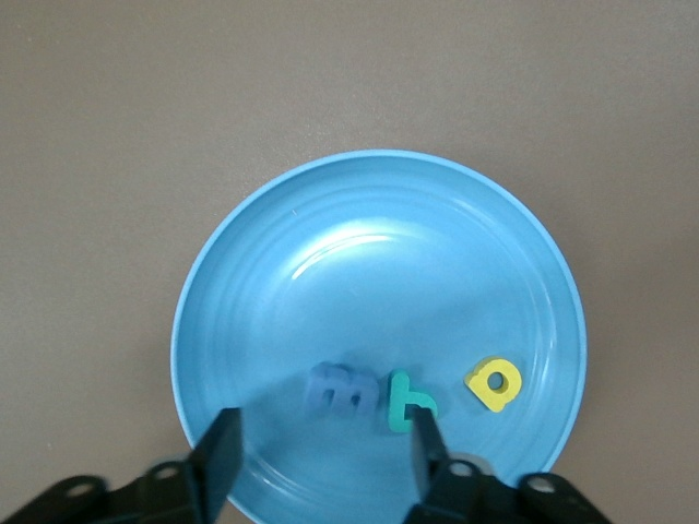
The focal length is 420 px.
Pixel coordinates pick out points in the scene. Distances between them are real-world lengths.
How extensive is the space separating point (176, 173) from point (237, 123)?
0.04 m

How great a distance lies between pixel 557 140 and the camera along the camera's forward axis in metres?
0.22

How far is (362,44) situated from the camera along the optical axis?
0.714 ft

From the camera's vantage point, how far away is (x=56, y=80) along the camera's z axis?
8.35 inches

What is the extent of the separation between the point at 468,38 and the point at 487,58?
1.4 centimetres

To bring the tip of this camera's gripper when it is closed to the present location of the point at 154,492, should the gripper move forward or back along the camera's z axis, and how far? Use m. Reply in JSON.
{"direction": "back", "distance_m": 0.061}

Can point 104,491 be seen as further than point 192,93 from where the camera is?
No

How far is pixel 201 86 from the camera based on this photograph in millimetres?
215

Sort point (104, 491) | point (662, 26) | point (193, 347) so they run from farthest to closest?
point (662, 26)
point (193, 347)
point (104, 491)

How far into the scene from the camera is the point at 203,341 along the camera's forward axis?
8.06 inches

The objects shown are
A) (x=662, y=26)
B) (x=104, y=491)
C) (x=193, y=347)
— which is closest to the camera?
(x=104, y=491)

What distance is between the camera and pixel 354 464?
21.9 centimetres

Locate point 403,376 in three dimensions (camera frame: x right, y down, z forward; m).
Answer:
(0.026, 0.056, 0.216)

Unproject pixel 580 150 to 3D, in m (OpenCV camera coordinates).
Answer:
(0.122, -0.063, 0.225)

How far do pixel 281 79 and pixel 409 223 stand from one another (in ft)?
0.33

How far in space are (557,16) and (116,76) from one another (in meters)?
0.23

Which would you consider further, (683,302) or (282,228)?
(683,302)

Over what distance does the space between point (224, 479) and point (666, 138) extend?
269mm

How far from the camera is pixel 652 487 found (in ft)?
0.77

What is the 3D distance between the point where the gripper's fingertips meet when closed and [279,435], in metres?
0.06

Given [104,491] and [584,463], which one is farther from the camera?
[584,463]

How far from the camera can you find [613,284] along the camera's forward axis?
0.23 m

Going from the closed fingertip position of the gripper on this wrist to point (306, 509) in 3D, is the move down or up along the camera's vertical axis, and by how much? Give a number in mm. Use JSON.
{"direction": "down", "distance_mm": 60}

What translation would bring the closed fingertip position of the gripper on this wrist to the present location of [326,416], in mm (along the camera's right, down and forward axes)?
(-4, 15, 54)

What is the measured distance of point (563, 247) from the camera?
0.23m

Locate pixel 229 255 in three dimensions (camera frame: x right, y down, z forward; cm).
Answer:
(-5.9, -0.5, 20.4)

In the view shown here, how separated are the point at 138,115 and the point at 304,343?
0.473 ft
